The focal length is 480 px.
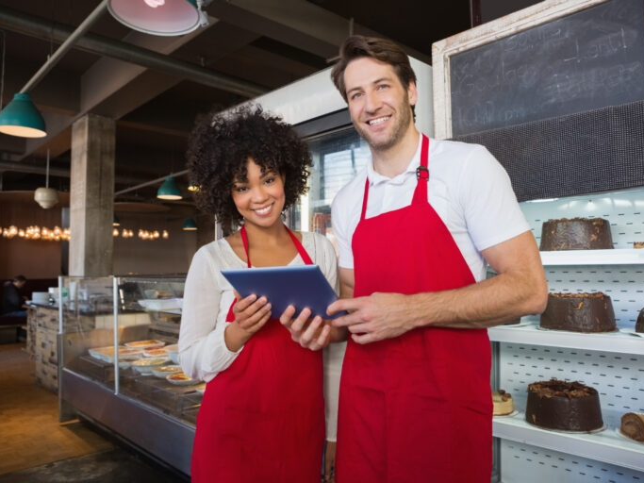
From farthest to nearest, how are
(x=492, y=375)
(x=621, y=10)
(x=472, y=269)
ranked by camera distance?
(x=492, y=375) > (x=621, y=10) > (x=472, y=269)

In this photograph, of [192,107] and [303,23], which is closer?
[303,23]

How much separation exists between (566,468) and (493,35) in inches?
80.9

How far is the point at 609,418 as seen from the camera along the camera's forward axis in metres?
2.09

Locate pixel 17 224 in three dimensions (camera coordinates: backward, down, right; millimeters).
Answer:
(-13989, -475, -8758)

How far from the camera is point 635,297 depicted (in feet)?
6.95

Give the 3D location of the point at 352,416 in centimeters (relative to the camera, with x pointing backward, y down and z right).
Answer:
(-137, 50, 9)

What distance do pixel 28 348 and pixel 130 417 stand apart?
6.11m

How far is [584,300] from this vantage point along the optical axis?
203 centimetres

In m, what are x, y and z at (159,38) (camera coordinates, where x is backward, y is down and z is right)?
(-5.50, -2.31, -1.84)

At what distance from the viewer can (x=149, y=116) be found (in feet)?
26.7

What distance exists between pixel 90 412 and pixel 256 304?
3656mm

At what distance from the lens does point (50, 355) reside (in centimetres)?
600

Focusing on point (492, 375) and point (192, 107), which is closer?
point (492, 375)

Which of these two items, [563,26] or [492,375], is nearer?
[563,26]

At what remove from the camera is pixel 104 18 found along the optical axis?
552 cm

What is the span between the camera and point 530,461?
93.3 inches

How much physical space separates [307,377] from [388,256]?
18.7 inches

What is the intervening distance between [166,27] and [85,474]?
3.13m

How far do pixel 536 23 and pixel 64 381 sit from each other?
16.1 feet

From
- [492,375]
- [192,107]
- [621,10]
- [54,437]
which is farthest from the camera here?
[192,107]

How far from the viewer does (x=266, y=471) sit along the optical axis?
1.44m

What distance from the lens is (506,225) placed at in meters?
1.19
